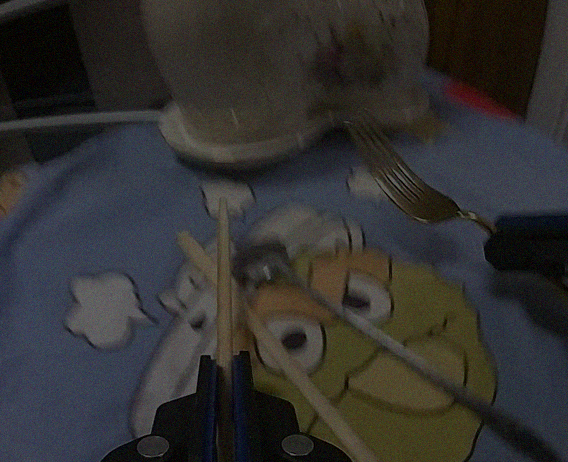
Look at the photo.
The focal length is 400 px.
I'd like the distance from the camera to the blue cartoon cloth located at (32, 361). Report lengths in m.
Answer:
About 0.133 meters.
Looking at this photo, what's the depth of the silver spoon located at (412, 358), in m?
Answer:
About 0.142 meters.
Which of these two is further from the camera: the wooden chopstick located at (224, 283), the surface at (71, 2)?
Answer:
The surface at (71, 2).
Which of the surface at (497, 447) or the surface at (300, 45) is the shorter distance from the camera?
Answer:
The surface at (497, 447).
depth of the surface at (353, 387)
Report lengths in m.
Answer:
About 0.134 meters.
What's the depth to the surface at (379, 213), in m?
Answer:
About 0.205 meters.
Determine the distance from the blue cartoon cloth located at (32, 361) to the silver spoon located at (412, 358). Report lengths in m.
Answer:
About 0.151 meters.
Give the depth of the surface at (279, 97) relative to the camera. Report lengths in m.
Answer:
About 0.197 meters.
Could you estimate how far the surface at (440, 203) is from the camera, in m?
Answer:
About 0.165 meters.
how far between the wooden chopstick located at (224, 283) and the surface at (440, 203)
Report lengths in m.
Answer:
About 0.097 meters.
